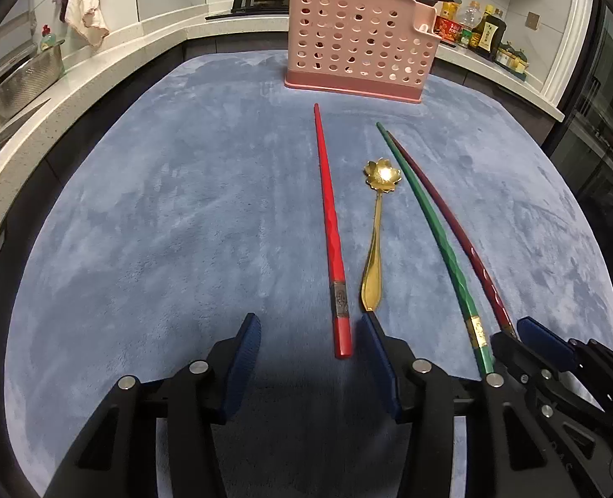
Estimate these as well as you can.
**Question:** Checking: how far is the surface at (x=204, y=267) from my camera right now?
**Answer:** I'd say 14.1 centimeters.

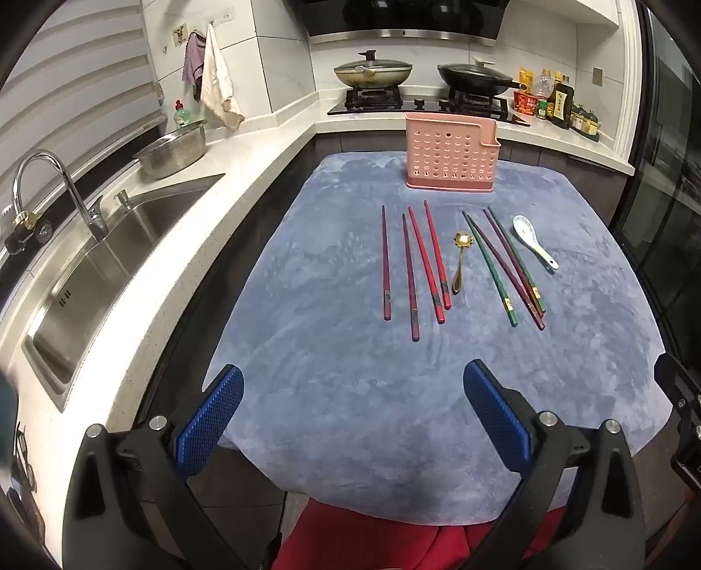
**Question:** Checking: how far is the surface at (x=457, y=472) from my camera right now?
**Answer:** I'd say 19.2 centimeters.

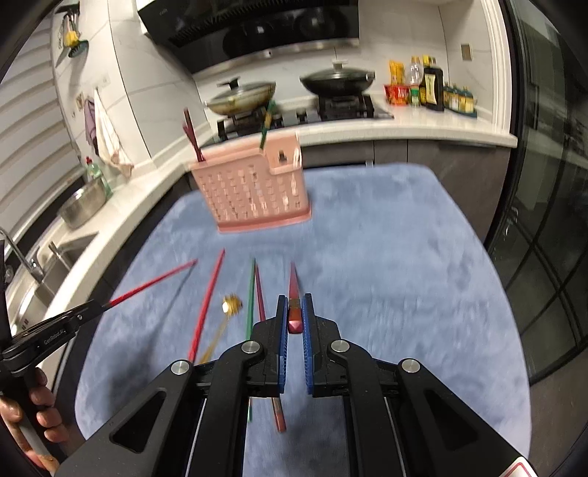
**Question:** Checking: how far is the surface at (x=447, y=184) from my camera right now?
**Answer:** I'd say 71.8 centimeters.

